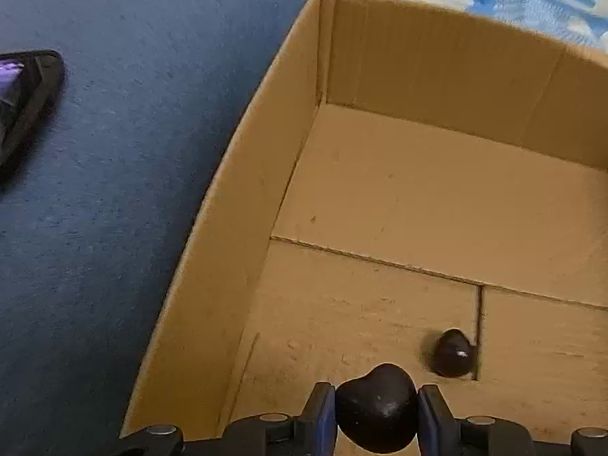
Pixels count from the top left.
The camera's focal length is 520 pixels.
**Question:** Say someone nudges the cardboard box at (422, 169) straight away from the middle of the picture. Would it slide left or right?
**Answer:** Right.

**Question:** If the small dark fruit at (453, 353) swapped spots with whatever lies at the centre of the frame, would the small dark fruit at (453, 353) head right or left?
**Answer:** Left.

